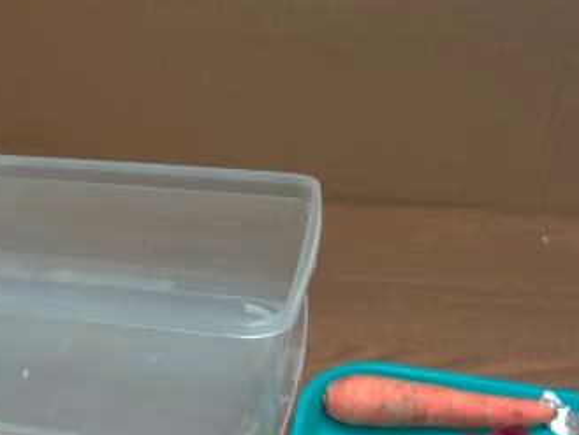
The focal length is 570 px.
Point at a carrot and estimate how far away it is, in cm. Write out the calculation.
Pixel: (435, 404)
Endpoints: (324, 398), (556, 411)
Apparent size = √((556 − 324)² + (411 − 398)²) = 232 px
True size ≈ 13.1 cm
Depth = focal length × true size ÷ apparent size = 570 × 13.1 ÷ 232 = 32.2 cm
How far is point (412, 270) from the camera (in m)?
0.488
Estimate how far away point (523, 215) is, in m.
0.581
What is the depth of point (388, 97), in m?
0.558
